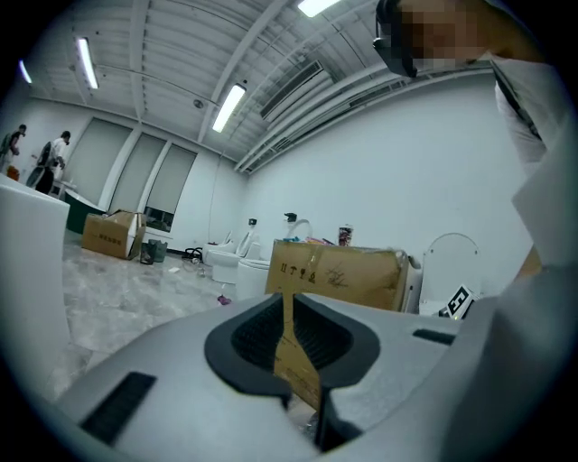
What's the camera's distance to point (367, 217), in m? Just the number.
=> 1.191
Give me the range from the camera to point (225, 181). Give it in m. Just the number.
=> 3.497
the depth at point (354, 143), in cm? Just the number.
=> 145.9
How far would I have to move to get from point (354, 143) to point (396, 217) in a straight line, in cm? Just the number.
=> 110.3
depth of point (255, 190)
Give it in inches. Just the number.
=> 129.2
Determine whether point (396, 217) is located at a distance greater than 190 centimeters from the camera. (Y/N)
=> N
